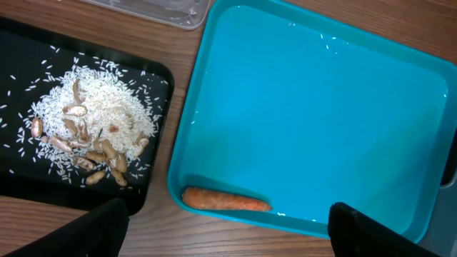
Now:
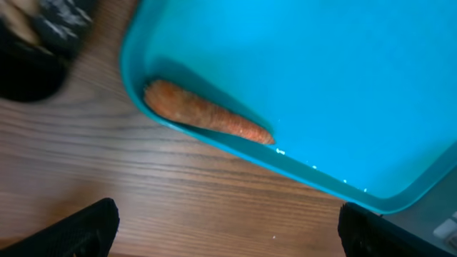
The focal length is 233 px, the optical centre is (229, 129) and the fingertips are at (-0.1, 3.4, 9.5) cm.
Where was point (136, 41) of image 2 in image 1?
[173, 170]
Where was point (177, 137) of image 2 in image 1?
[207, 220]
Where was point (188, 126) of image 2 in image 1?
[210, 210]
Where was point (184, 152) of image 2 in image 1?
[214, 230]
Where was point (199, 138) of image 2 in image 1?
[220, 217]
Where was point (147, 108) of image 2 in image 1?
[185, 205]
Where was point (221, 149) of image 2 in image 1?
[238, 222]
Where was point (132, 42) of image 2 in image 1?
[171, 171]
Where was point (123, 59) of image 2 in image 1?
[168, 181]
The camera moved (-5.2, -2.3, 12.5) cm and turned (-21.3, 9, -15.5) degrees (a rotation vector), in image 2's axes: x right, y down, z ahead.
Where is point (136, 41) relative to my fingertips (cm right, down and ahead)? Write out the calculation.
Same point in image 1: (173, 170)
Lens distortion: small
With the camera's turn undone = (173, 170) rotated by (21.3, -9, 15.5) degrees = (134, 60)
Shift in y = 60 − 41 = 19 px
Pixels from centre = 60 − 129 = -69 px
Depth = (focal length × move down − pixels from centre × move ahead) / shift = (233 × (-2.3) − (-69) × 12.5) / 19 = (-535.9 − (-862.5)) / 19 = 326.6 / 19 = 17.2 cm
Right of the camera = (x − centre x) × depth / focal length = (136 − 229) × 17.2 / 233 = -6.9 cm
Down from the camera = (y − centre y) × depth / focal length = (41 − 129) × 17.2 / 233 = -6.5 cm
Offset = (right, down, depth) − fingertips = (-6.9, -6.5, 17.2) − (-0.1, 3.4, 9.5) = (-6.8, -9.9, 7.7) cm
Would closing now pinch that exact spot? no
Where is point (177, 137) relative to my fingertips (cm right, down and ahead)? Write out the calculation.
Same point in image 1: (207, 220)
Lens distortion: small
With the camera's turn undone = (207, 220) rotated by (21.3, -9, 15.5) degrees = (160, 118)
Shift in y = 118 − 137 = -19 px
Pixels from centre = 118 − 129 = -11 px
Depth = (focal length × move down − pixels from centre × move ahead) / shift = (233 × (-2.3) − (-11) × 12.5) / (-19) = (-535.9 − (-137.5)) / (-19) = -398.4 / (-19) = 21.0 cm
Right of the camera = (x − centre x) × depth / focal length = (177 − 229) × 21.0 / 233 = -4.7 cm
Down from the camera = (y − centre y) × depth / focal length = (137 − 129) × 21.0 / 233 = 0.7 cm
Offset = (right, down, depth) − fingertips = (-4.7, 0.7, 21.0) − (-0.1, 3.4, 9.5) = (-4.6, -2.7, 11.5) cm
Would closing now pinch that exact spot? no
